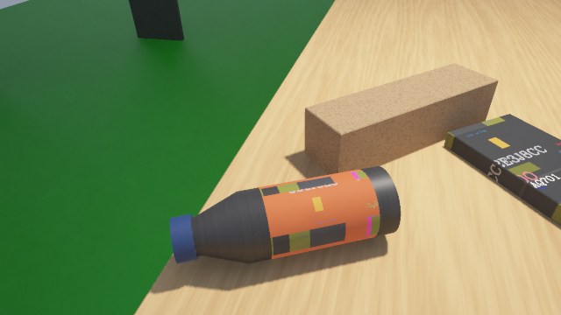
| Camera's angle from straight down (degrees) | 54 |
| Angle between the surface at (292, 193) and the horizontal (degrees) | 6 |
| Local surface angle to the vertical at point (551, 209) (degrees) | 0 |
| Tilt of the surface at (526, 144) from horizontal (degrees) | 0 |
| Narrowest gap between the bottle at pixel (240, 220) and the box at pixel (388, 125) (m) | 0.029 |
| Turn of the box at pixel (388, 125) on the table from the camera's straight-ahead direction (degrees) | 62 |
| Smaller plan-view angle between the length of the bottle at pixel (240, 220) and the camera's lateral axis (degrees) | 14 |
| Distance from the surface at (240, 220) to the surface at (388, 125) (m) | 0.161 |
